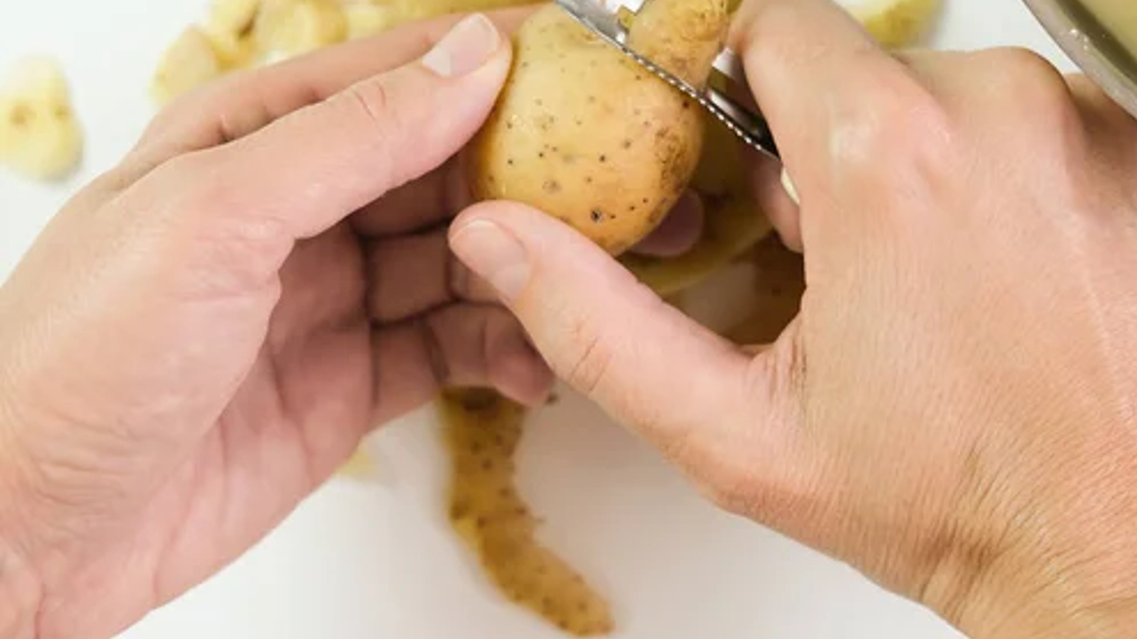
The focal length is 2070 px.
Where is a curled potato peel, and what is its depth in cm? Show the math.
Pixel: (508, 516)
Edges: (449, 391), (573, 635)
Apparent span = √((573 − 449)² + (635 − 391)²) = 274 px
Actual span ≈ 7.1 cm
Depth = focal length × actual span / apparent span = 2070 × 7.1 / 274 = 53.6 cm
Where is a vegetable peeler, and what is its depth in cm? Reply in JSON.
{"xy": [605, 21], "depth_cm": 44.4}
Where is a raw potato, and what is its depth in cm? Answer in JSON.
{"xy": [605, 113], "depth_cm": 43.5}
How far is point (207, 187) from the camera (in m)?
0.419
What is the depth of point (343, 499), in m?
0.546
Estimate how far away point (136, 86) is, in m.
0.550
